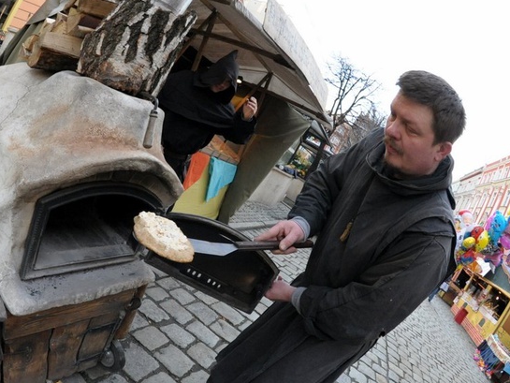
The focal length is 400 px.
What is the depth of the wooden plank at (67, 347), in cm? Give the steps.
Edge pixels: (70, 324), (60, 379)
True size: about 37.1 cm
Apparent size = sqrt((70 - 60)^2 + (379 - 324)^2) = 56 px
Depth = focal length * true size / apparent size = 400 * 37.1 / 56 = 265.0 cm
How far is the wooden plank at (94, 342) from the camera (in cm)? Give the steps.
Edge pixels: (115, 324), (79, 361)
True size: about 37.0 cm
Apparent size = sqrt((115 - 79)^2 + (361 - 324)^2) = 52 px
Depth = focal length * true size / apparent size = 400 * 37.0 / 52 = 284.6 cm
